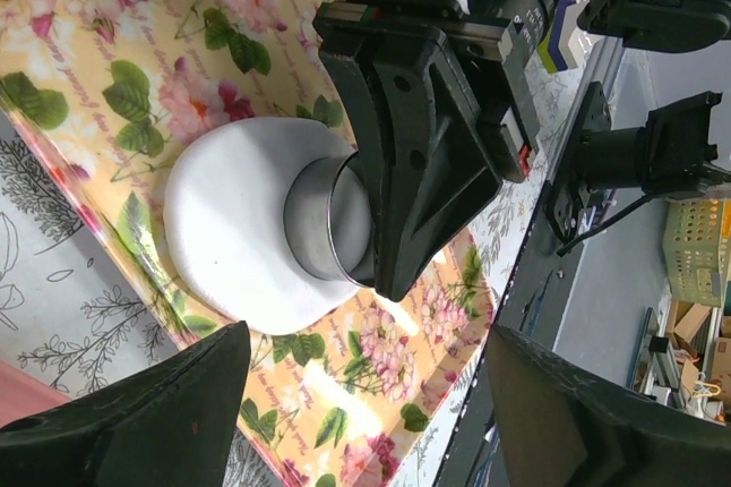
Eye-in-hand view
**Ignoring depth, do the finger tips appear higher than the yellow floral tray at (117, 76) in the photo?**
No.

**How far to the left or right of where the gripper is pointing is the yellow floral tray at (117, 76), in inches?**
Probably 3.9 in to the left.

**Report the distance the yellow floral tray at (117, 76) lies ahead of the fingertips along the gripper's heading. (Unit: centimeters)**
9.9 cm or so.

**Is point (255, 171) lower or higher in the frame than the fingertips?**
Point (255, 171) is higher in the frame.

